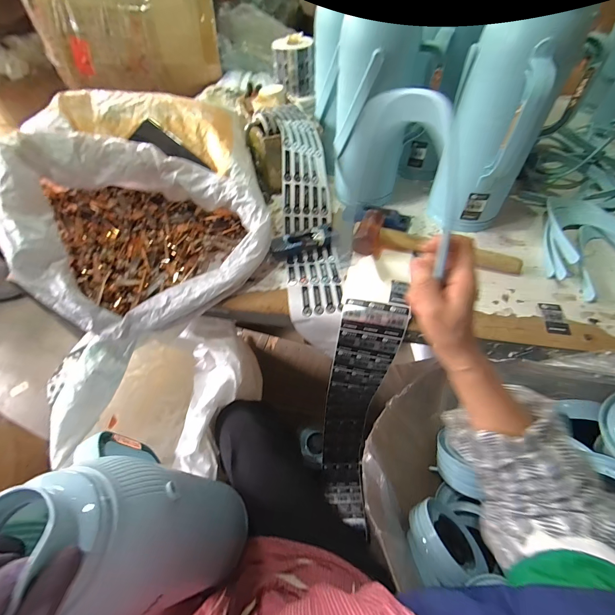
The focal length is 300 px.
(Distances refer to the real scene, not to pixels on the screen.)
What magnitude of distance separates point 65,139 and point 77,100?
0.702 feet

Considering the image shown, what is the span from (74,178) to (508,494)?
0.732 meters

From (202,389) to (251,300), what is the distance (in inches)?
8.27

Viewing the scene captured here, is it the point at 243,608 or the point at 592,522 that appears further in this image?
the point at 243,608

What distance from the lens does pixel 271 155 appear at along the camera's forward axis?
0.638 m

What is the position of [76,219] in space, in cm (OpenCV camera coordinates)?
(-42.3, -16.0, 54.0)

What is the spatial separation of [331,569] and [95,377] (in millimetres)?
467

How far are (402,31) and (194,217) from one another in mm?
458

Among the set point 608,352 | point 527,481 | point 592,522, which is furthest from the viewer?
point 608,352

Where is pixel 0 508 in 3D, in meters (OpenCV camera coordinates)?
(-0.208, 0.136, 0.200)

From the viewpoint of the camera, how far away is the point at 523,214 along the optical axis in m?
0.631

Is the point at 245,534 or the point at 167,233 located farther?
the point at 167,233

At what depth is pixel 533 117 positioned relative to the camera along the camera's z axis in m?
0.394

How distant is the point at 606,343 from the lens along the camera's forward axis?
435 millimetres

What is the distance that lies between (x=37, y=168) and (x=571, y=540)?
2.554 ft

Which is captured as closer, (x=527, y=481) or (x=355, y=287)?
(x=527, y=481)

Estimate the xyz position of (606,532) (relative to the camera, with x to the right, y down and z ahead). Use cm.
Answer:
(24.0, 18.1, 23.7)

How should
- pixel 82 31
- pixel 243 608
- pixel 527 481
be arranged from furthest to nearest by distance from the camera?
pixel 82 31, pixel 243 608, pixel 527 481

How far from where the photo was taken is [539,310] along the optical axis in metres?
0.469

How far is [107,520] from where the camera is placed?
0.703 ft

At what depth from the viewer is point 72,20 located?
938mm

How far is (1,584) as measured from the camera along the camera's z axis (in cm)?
16.1

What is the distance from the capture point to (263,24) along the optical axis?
1161 millimetres
